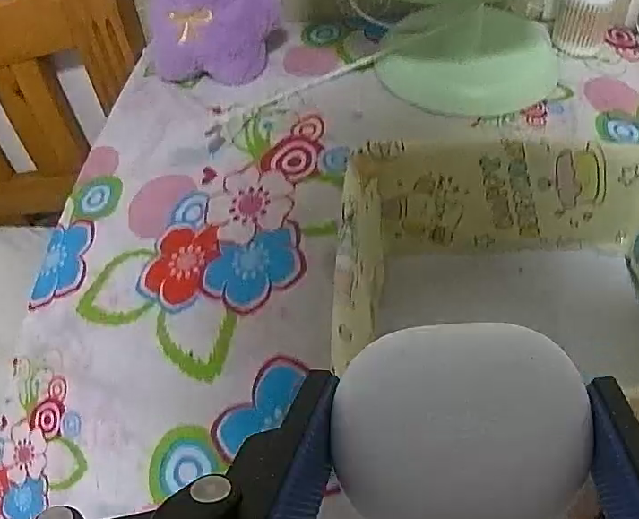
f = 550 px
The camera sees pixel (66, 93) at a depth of 0.659 m.
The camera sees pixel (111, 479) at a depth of 0.303 m.
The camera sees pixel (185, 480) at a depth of 0.298 m.
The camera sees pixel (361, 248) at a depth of 0.270 m.
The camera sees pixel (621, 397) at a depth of 0.092 m.
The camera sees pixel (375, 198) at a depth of 0.307 m.
